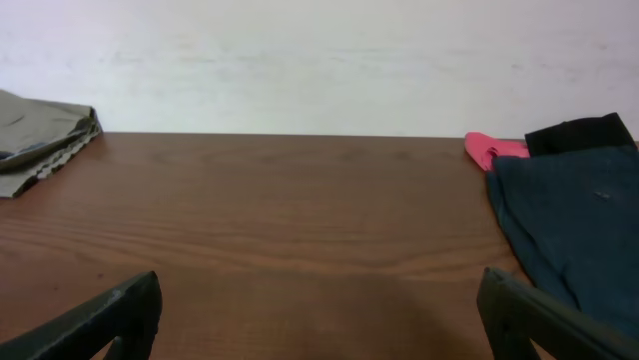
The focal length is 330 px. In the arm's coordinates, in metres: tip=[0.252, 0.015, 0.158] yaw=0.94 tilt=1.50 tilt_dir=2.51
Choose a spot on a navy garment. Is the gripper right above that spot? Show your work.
Navy garment: pixel (564, 196)
Going straight down, the gripper lands: below the picture
Gap right in the picture ≈ 0.279 m
Gap up in the picture ≈ 0.248 m
Picture right, in the arm's axes = (cos(yaw), sin(yaw)) = (cos(0.94), sin(0.94)) = (0.590, 0.808)
Picture up, in the arm's axes = (-sin(yaw), cos(yaw)) = (-0.808, 0.590)
Move = gap right × picture right + gap up × picture up = 0.279 × (0.590, 0.808) + 0.248 × (-0.808, 0.590) = (-0.036, 0.372) m
Goal = tip + move = (0.252, 0.015) + (-0.036, 0.372) = (0.216, 0.387) m
Distance to move = √((-0.036)² + 0.372²) = 0.374 m
Lined up (within 0.02 m)? 0.374 ≥ 0.02, so no
